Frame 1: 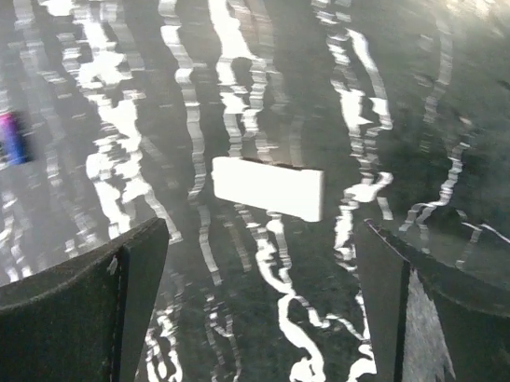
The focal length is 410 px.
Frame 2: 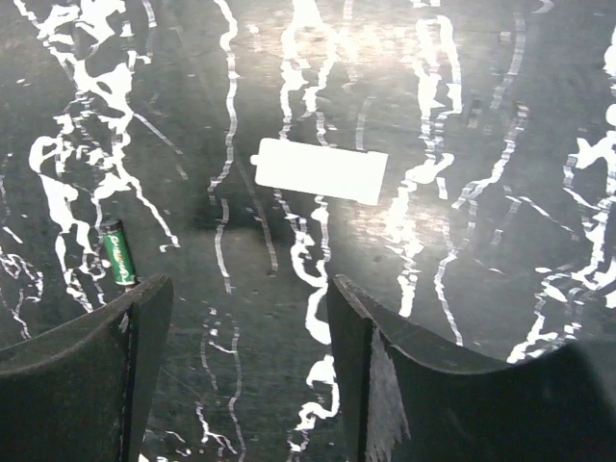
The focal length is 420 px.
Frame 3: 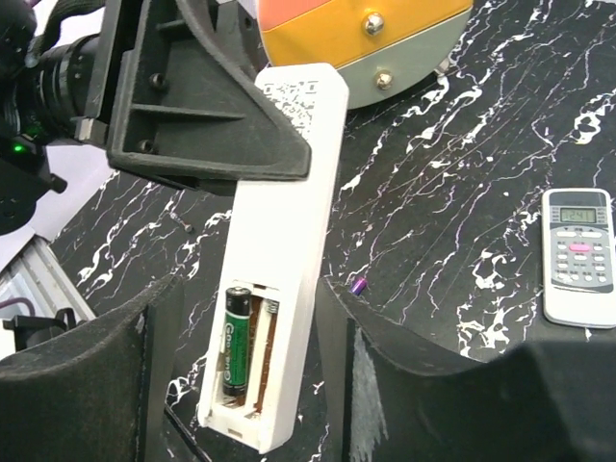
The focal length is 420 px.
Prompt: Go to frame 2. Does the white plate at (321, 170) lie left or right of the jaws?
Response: Right.

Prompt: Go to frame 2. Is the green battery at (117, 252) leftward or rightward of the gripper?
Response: Left.

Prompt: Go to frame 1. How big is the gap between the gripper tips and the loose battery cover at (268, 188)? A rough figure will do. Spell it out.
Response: Seven centimetres.

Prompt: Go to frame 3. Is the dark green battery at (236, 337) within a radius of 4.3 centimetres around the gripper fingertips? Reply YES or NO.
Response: YES.

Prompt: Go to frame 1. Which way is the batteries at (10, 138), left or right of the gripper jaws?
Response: Left.

